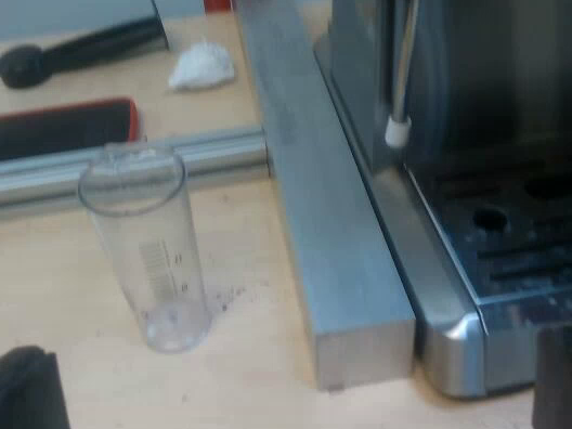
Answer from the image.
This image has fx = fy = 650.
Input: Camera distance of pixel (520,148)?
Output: In this image, the depth of pixel (520,148) is roughly 0.395 meters.
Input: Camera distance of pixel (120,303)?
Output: In this image, the depth of pixel (120,303) is roughly 0.393 meters.
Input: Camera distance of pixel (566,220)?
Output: In this image, the depth of pixel (566,220) is roughly 0.350 meters.
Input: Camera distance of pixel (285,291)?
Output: In this image, the depth of pixel (285,291) is roughly 0.392 meters.
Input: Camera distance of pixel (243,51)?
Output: In this image, the depth of pixel (243,51) is roughly 0.598 meters.
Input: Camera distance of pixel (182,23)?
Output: In this image, the depth of pixel (182,23) is roughly 0.656 meters.
